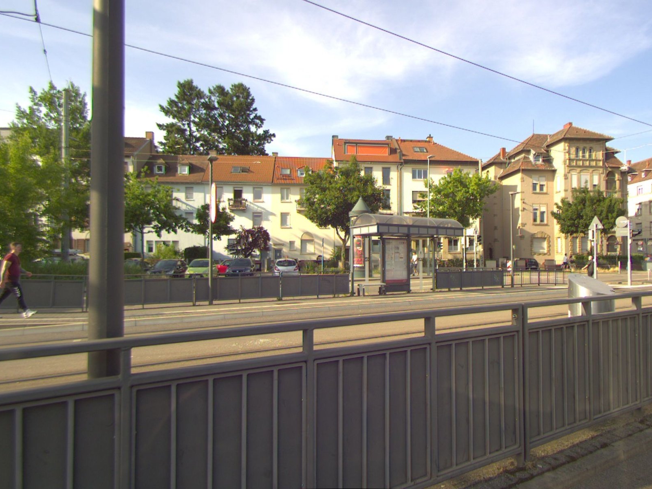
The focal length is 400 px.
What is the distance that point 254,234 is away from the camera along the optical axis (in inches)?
1647

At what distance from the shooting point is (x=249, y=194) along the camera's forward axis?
48.5 m

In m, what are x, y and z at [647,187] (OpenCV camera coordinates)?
(54.88, -9.31, 65.20)

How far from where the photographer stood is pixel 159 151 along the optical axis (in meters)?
61.3

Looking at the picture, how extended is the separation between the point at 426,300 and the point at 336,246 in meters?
35.2

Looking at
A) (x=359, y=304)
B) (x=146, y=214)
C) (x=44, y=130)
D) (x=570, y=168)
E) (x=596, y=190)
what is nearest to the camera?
(x=359, y=304)

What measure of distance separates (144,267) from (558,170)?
157 ft

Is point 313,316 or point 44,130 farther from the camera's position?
point 44,130

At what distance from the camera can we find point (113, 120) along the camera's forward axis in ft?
5.11

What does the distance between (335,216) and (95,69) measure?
37.0m

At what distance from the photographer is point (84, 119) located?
145 centimetres

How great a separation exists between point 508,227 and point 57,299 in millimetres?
52169

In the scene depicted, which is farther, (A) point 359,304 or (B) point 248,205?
(B) point 248,205

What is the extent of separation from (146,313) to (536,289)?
14.5 metres

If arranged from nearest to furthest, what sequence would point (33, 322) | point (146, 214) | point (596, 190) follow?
point (33, 322), point (146, 214), point (596, 190)

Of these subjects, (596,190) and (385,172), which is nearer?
(596,190)

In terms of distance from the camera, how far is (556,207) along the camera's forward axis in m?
49.8

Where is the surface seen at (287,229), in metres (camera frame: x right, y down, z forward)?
(-4.62, -1.76, 48.65)

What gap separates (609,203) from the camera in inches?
1608

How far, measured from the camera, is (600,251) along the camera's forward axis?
4493 cm

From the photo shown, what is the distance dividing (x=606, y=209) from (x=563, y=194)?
9.73 m

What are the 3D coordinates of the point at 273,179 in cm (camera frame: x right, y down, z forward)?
(-617, -746, 4835)

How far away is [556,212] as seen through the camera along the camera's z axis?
42181 mm
